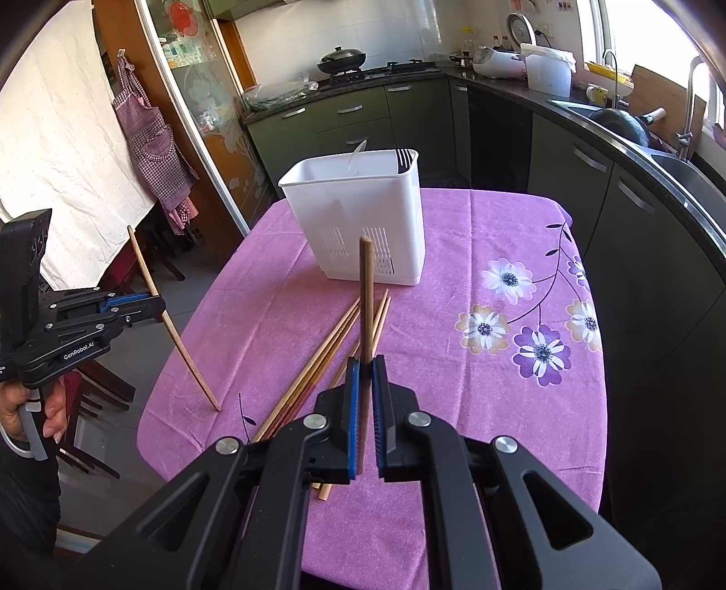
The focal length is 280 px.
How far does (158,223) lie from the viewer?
178.6cm

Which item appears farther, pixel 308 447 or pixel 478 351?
pixel 478 351

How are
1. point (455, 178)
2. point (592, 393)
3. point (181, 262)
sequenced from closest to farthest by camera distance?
point (592, 393)
point (455, 178)
point (181, 262)

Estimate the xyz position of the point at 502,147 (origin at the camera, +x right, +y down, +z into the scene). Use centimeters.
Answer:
(62.4, -66.8, 98.0)

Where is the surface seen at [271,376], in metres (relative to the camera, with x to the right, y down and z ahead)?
(-0.107, 0.092, 0.314)

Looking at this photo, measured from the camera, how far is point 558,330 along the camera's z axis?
0.857ft

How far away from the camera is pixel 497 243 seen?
36.2 centimetres

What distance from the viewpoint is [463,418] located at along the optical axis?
0.236 m

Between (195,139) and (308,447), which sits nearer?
(308,447)

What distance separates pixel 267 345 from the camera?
0.344 m

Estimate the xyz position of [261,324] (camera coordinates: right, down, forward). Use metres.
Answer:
(-0.137, 0.034, 0.369)

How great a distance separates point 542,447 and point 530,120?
99.4 centimetres

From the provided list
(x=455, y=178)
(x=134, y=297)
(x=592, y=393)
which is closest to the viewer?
(x=134, y=297)

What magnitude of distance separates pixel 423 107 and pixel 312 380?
67.74 inches

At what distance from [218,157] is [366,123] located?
0.901 meters

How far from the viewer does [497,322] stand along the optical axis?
0.289 meters

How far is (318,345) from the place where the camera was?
1.074 ft

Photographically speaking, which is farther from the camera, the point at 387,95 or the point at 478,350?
the point at 387,95

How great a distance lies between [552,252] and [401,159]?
0.838 feet

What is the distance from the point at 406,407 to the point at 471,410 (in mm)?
193

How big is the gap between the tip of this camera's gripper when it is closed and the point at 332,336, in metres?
0.202

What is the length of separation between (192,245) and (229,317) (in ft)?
7.124

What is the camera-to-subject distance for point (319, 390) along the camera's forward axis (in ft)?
0.947

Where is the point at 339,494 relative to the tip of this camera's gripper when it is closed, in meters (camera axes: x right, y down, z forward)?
(-0.021, 0.146, 0.085)

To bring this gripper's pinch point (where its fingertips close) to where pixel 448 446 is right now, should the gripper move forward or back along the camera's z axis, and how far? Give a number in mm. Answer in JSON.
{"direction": "back", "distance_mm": 67}

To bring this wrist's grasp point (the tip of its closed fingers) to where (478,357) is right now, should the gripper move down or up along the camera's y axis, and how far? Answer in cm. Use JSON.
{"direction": "down", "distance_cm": 2.5}

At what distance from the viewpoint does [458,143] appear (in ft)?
5.005
